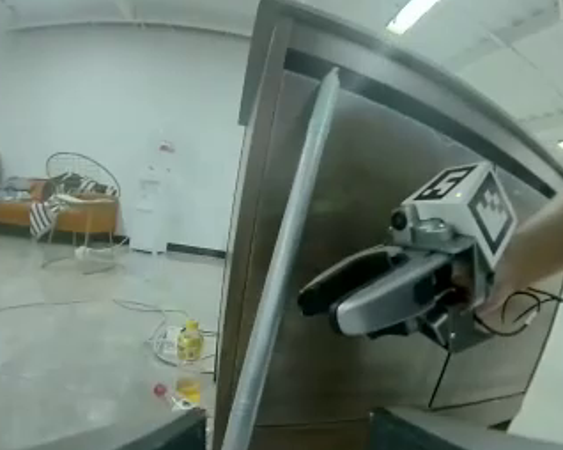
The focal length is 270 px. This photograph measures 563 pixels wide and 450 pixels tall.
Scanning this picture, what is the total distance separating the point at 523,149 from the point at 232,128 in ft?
10.337

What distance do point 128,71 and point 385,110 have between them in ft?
12.147

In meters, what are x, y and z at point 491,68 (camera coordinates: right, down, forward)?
(2.485, -2.032, 2.602)

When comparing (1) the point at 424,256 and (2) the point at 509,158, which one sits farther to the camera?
(2) the point at 509,158

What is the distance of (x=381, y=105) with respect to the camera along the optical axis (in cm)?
33.0

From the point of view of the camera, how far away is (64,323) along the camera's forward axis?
84.5 centimetres

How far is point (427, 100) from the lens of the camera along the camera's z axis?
1.126 feet

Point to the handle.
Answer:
[262, 353]

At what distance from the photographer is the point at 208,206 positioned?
3.153m

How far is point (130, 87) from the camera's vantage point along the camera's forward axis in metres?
2.928

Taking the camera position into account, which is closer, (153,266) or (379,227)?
(379,227)

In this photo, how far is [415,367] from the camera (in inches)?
14.33

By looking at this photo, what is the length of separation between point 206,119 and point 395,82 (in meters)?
3.169

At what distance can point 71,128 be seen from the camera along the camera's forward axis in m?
2.797

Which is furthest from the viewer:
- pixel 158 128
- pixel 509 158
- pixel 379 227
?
pixel 158 128

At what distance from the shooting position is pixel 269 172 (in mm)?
299

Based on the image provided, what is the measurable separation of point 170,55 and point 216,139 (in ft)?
4.054

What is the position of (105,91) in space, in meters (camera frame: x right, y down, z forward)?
(-2.109, -1.693, 2.865)
